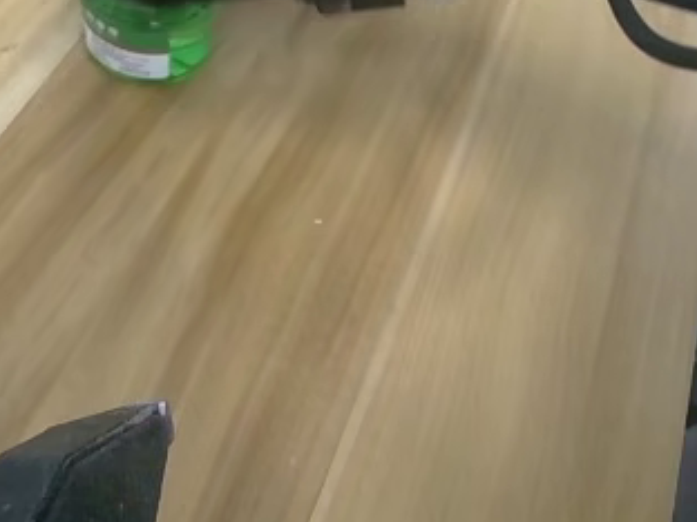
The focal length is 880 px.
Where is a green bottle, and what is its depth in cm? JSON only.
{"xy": [144, 32], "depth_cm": 27.1}
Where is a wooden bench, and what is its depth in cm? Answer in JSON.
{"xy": [356, 382], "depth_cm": 26.8}
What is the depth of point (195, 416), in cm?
25.1
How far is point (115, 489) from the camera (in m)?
0.084
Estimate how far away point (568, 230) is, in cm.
31.5
